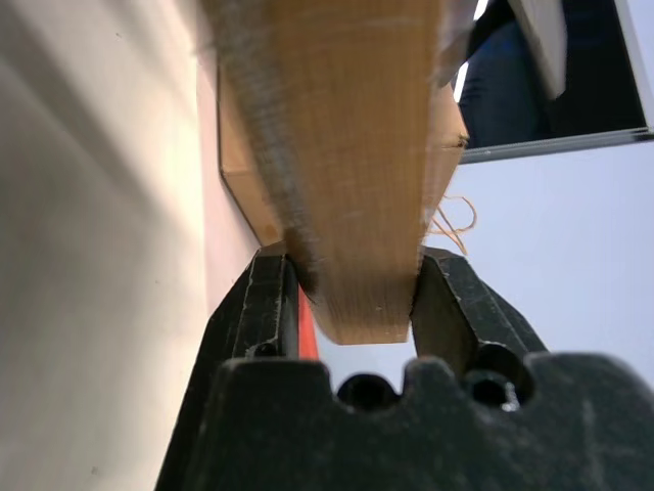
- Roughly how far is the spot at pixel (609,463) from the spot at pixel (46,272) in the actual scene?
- 5 inches
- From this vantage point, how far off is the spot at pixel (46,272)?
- 4 inches
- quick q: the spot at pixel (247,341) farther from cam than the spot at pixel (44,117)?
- no
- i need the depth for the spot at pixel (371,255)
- 3 inches
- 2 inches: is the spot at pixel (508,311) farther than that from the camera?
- yes
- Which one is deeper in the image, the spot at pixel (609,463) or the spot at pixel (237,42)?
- the spot at pixel (237,42)
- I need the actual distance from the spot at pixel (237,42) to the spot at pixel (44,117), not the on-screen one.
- 4 inches
